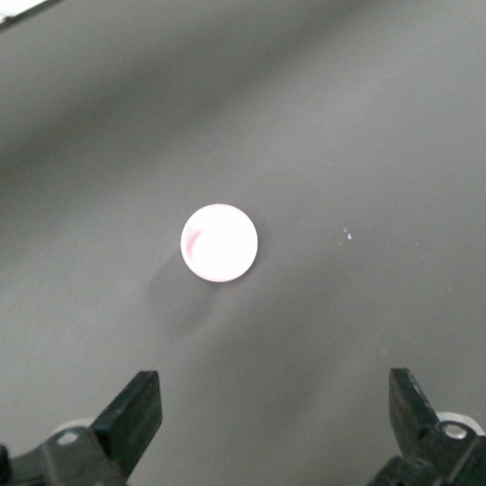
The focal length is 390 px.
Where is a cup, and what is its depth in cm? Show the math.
Location: (219, 242)
Edge pixels: (180, 243), (257, 243)
Apparent size = 257 − 180 = 77 px
True size ≈ 7.9 cm
Distance from the camera = focal length × true size / apparent size = 390 × 7.9 / 77 = 40.0 cm
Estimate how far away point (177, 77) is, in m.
0.48
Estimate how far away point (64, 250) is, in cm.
41.3
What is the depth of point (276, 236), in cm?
50.3
